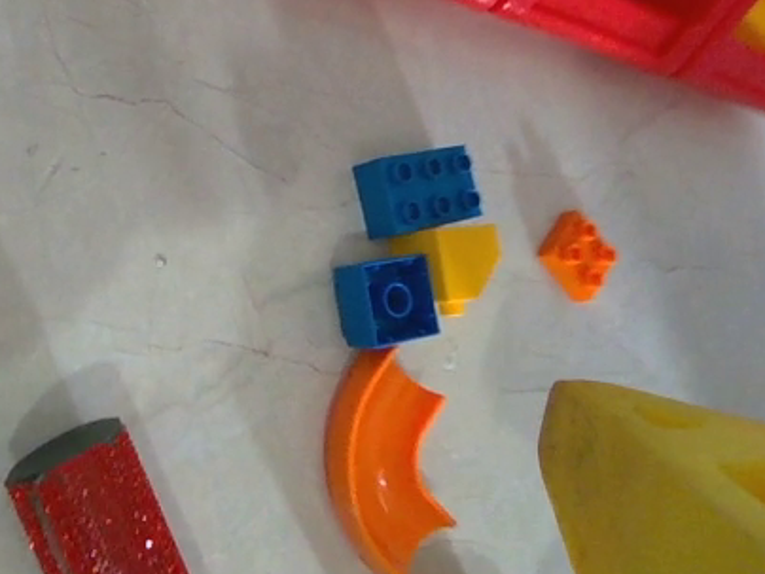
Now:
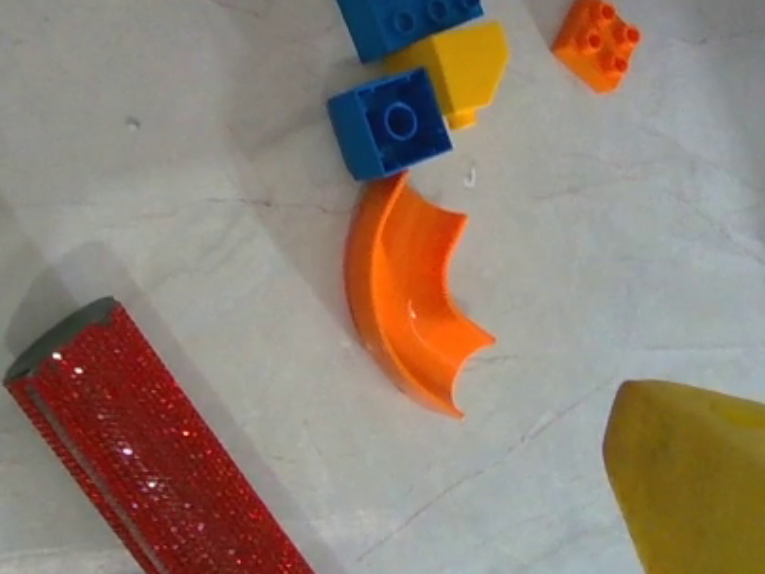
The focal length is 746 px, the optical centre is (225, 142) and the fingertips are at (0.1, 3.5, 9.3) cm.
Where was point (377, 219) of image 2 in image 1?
[363, 386]
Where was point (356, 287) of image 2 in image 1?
[335, 448]
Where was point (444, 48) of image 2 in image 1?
[444, 240]
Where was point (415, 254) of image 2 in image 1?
[393, 426]
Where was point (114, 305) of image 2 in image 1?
[120, 428]
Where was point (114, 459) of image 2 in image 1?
out of view
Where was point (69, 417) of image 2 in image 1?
[63, 529]
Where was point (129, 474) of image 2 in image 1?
out of view
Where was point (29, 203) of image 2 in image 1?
[56, 317]
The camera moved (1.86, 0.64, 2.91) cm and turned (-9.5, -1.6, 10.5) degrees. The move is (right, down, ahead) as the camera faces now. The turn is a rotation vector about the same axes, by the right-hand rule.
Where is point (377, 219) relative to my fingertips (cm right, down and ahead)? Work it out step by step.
Match in image 1: (363, 386)
Lens distortion: small
With the camera's turn undone = (363, 386) rotated by (9.5, 1.6, -10.5) degrees = (409, 227)
Parallax in x = 409 - 377 = 32 px
Pixels from centre = 409 - 225 = 184 px
Depth = (focal length * move right - pixels from centre * move ahead) / parallax = (746 * 1.86 - 184 * 2.91) / 32 = (1387.56 - 535.44) / 32 = 852.12 / 32 = 26.6 cm
Right of the camera = (x - centre x) * depth / focal length = (377 - 225) * 26.6 / 746 = 5.4 cm
Down from the camera = (y - centre y) * depth / focal length = (219 - 142) * 26.6 / 746 = 2.7 cm
From the fingertips = (right, down, depth) - fingertips = (5.4, 2.7, 26.6) - (0.1, 3.5, 9.3) = (5.3, -0.8, 17.3) cm
Would closing now pinch that exact spot? no
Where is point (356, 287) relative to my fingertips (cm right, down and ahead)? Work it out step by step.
Match in image 1: (335, 448)
Lens distortion: small
With the camera's turn undone = (335, 448) rotated by (9.5, 1.6, -10.5) degrees = (391, 288)
Parallax in x = 391 - 356 = 35 px
Pixels from centre = 391 - 225 = 166 px
Depth = (focal length * move right - pixels from centre * move ahead) / parallax = (746 * 1.86 - 166 * 2.91) / 35 = (1387.56 - 483.06) / 35 = 904.5 / 35 = 25.8 cm
Right of the camera = (x - centre x) * depth / focal length = (356 - 225) * 25.8 / 746 = 4.5 cm
Down from the camera = (y - centre y) * depth / focal length = (287 - 142) * 25.8 / 746 = 5.0 cm
From the fingertips = (right, down, depth) - fingertips = (4.5, 5.0, 25.8) - (0.1, 3.5, 9.3) = (4.4, 1.5, 16.5) cm
Would closing now pinch that exact spot? no
